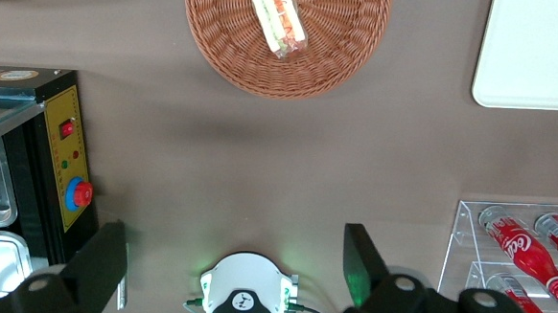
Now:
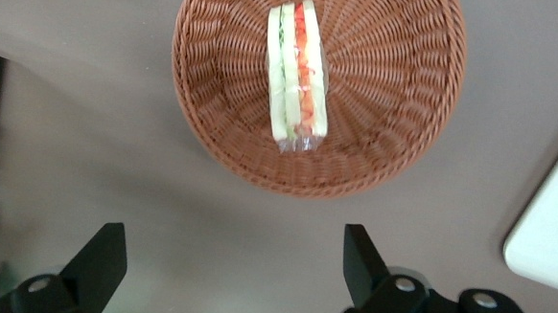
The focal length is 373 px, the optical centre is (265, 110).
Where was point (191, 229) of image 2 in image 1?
[241, 152]
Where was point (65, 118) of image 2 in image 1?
[129, 99]
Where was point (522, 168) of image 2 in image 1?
[464, 28]
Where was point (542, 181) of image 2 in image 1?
[482, 33]
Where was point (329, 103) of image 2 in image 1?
[307, 24]
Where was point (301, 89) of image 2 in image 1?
[280, 15]
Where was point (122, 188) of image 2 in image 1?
[183, 137]
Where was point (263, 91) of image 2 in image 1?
[259, 32]
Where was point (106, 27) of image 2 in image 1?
[137, 24]
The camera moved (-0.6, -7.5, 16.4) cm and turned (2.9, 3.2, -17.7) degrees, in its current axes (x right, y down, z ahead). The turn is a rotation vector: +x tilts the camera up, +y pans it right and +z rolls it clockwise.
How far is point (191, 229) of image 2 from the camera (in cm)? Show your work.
In image 1: (241, 152)
Lens distortion: small
Without the rotation = (241, 152) rotated by (-2.9, -3.2, 17.7) degrees = (205, 159)
Parallax in y = 159 − 229 = -70 px
Pixels from centre = 159 − 110 = 49 px
Depth = (focal length × move down − pixels from centre × move ahead) ÷ parallax = (373 × (-7.5) − 49 × 16.4) ÷ (-70) = (-2797.5 − 803.6) ÷ (-70) = -3601.1 ÷ (-70) = 51.4 cm
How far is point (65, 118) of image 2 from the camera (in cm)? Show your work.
In image 1: (129, 99)
Lens distortion: small
Without the rotation = (129, 99) rotated by (-2.9, -3.2, 17.7) degrees = (113, 73)
Parallax in x = 113 − 65 = 48 px
Pixels from centre = 113 − 265 = -152 px
Depth = (focal length × move right − pixels from centre × move ahead) ÷ parallax = (373 × (-0.6) − (-152) × 16.4) ÷ 48 = (-223.8 − (-2492.8)) ÷ 48 = 2269 ÷ 48 = 47.3 cm
